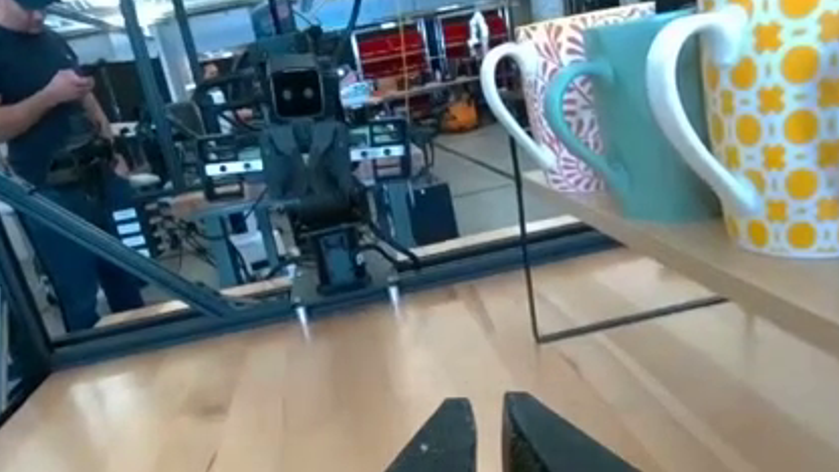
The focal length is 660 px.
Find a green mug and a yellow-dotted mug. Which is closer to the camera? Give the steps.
Green mug: pixel (662, 192), depth ≈ 31.8 cm
Yellow-dotted mug: pixel (791, 170), depth ≈ 23.5 cm
Depths: 23.5 < 31.8
Answer: yellow-dotted mug
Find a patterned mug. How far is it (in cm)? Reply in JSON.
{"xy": [545, 49], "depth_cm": 38.9}
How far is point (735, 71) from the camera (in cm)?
23.5
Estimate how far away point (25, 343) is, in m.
0.721
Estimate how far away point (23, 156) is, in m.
2.167
